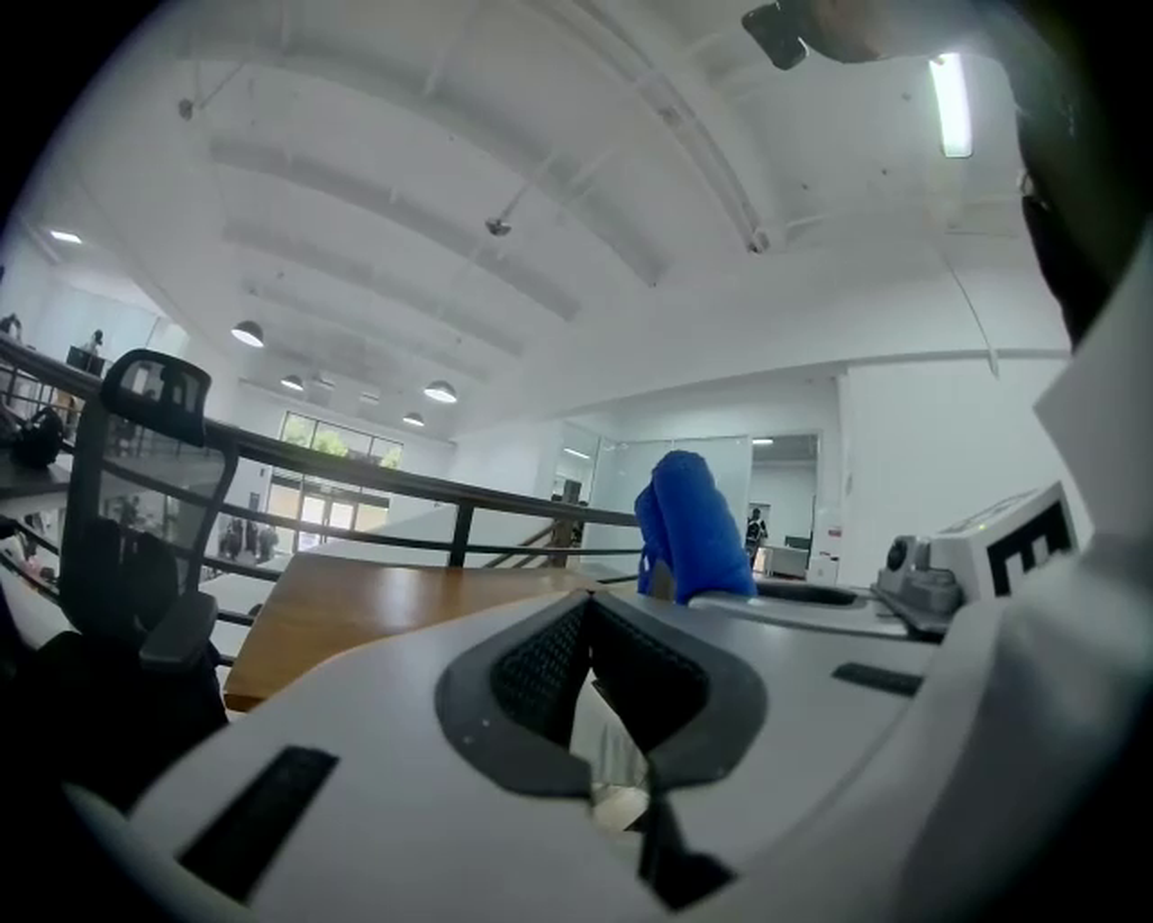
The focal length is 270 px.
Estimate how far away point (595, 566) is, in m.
4.33
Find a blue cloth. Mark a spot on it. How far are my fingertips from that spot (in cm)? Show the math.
Where the fingertips would meet: at (598, 583), depth ~ 11.0 cm
Blue cloth: at (690, 534), depth ~ 12.7 cm
Ahead = object depth - fingertip depth = 12.7 - 11.0 = 1.7 cm
Right of the fingertips ~ 4.7 cm
Down from the fingertips ~ -1.6 cm
Total distance = sqrt(ahead**2 + right**2 + down**2) = sqrt(1.7**2 + 4.7**2 + (-1.6)**2) = 5.2 cm
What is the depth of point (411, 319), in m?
3.79
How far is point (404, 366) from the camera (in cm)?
500.5
